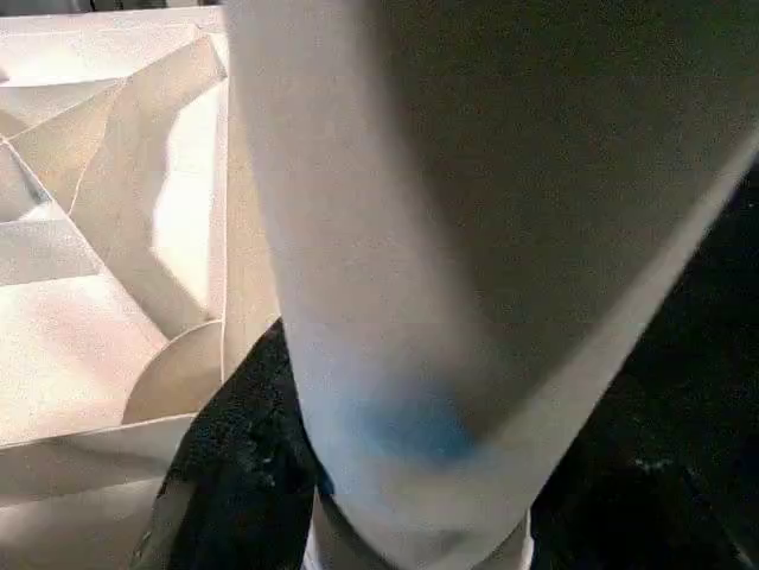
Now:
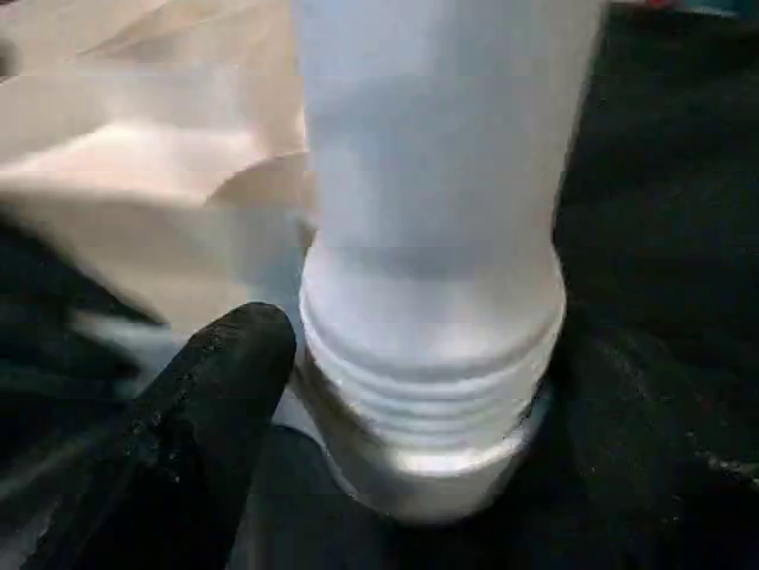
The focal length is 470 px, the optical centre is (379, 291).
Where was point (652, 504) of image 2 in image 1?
out of view
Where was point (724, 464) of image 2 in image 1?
on the gripper
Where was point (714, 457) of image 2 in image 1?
on the gripper
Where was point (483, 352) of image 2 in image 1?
out of view
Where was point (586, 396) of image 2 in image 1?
on the gripper
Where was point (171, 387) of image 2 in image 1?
on the gripper
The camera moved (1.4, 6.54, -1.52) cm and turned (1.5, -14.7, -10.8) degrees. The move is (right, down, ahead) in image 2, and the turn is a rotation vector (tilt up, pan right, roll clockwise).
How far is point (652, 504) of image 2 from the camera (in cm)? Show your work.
Match in image 1: out of view, so can't triangulate
Depth by eye ≈ 7.0 cm
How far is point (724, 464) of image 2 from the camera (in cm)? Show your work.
Match in image 1: it moves with the camera, so can't triangulate
Depth by eye ≈ 6.0 cm
